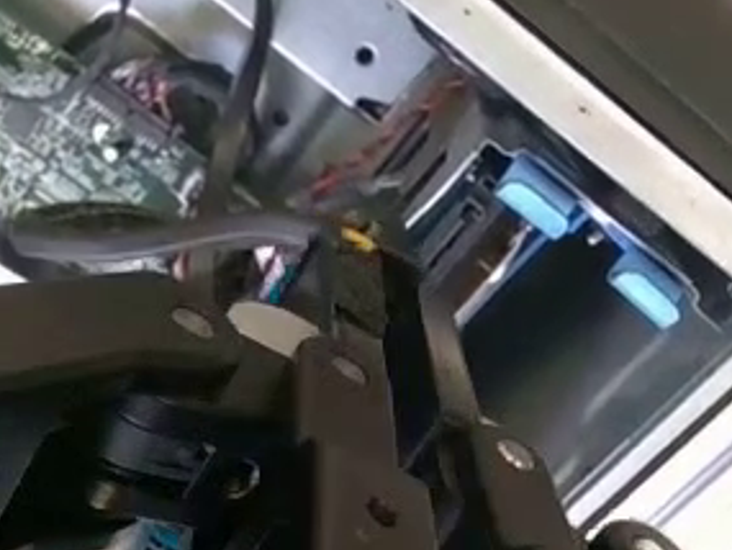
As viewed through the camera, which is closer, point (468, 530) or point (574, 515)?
point (468, 530)

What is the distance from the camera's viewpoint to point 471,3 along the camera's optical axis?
0.619 feet

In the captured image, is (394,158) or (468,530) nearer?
(468,530)

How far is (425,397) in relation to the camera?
0.14 metres

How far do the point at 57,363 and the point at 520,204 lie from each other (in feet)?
0.45

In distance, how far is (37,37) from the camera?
34.6 cm

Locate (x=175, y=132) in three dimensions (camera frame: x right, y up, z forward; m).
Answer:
(-0.065, 0.048, 0.350)

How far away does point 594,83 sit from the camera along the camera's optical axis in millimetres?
192

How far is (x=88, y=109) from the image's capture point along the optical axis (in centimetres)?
35.2

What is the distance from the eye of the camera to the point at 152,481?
10.5 centimetres

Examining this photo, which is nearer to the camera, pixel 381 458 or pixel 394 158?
pixel 381 458

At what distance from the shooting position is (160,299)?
11.1 centimetres

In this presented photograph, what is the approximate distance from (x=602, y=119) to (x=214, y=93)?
17.8cm

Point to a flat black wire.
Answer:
(139, 227)

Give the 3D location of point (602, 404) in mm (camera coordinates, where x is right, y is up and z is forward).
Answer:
(60, -33, 258)

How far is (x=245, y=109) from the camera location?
0.879 feet

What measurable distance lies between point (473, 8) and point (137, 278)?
10.2 cm

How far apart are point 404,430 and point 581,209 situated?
10.5 centimetres
